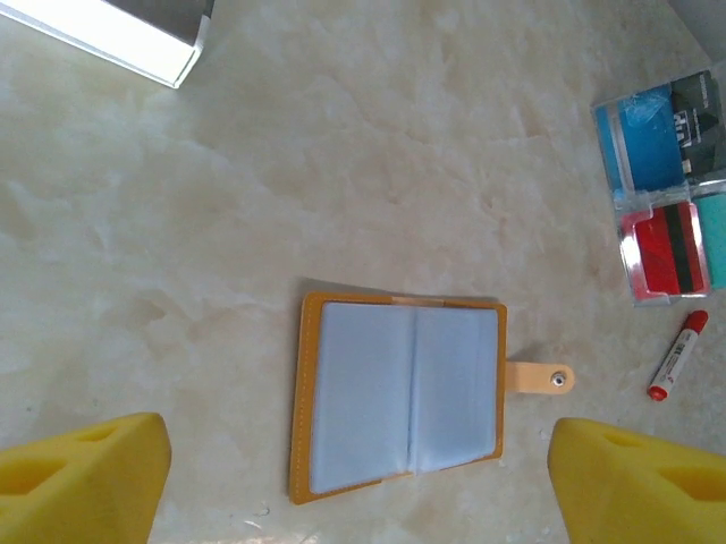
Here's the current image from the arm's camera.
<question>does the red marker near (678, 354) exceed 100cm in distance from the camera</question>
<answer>Nope</answer>
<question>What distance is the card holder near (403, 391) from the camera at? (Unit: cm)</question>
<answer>About 25.1cm from the camera.</answer>
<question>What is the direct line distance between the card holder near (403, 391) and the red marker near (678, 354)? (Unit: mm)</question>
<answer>They're about 379mm apart.</answer>
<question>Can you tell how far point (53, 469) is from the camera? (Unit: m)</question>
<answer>Approximately 0.070m.</answer>
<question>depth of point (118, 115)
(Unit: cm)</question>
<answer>The depth is 18.2cm.</answer>
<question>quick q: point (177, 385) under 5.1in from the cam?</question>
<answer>Nope</answer>
